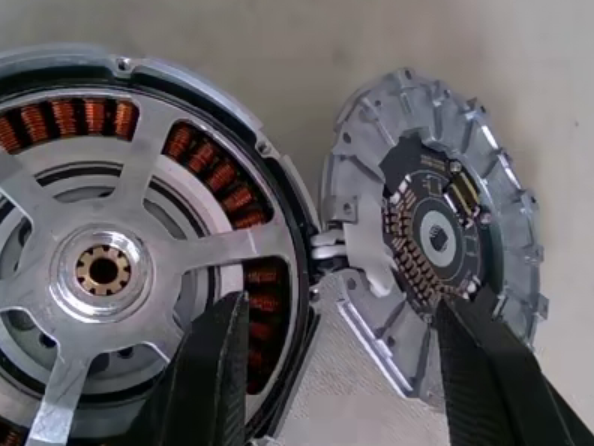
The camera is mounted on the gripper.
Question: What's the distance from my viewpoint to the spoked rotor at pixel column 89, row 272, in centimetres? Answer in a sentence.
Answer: In this image, the depth of the spoked rotor at pixel column 89, row 272 is roughly 11.0 cm.

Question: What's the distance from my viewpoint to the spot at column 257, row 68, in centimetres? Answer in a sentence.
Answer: In this image, the depth of the spot at column 257, row 68 is roughly 16.3 cm.

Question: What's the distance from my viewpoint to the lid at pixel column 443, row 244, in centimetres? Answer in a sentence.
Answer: In this image, the depth of the lid at pixel column 443, row 244 is roughly 16.4 cm.

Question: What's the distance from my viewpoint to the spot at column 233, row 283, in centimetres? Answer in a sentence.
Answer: In this image, the depth of the spot at column 233, row 283 is roughly 12.5 cm.

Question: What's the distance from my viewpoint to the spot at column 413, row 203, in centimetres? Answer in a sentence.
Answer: In this image, the depth of the spot at column 413, row 203 is roughly 16.1 cm.

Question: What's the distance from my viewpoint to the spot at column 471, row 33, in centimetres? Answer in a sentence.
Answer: In this image, the depth of the spot at column 471, row 33 is roughly 20.1 cm.

